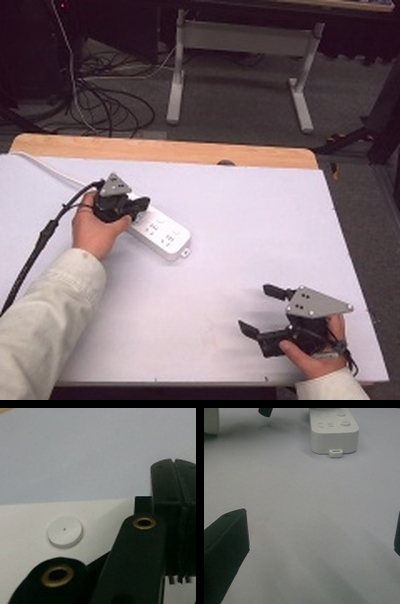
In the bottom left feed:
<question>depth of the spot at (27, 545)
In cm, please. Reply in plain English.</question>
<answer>The spot at (27, 545) is at a depth of 11.7 centimeters.</answer>
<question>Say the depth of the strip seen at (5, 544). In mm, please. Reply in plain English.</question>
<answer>From where the picture was taken, the strip seen at (5, 544) is about 119 millimeters away.</answer>
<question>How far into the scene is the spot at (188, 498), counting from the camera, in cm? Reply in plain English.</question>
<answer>The spot at (188, 498) appears at a camera distance of 8.0 centimeters.</answer>
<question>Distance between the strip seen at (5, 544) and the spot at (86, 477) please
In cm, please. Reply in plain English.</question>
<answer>The spot at (86, 477) lies at a distance from the strip seen at (5, 544) of about 7.8 centimeters.</answer>
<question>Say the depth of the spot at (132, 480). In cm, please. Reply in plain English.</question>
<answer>The distance from the camera to the spot at (132, 480) is 17.5 centimeters.</answer>
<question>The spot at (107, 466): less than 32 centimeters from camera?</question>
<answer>yes</answer>
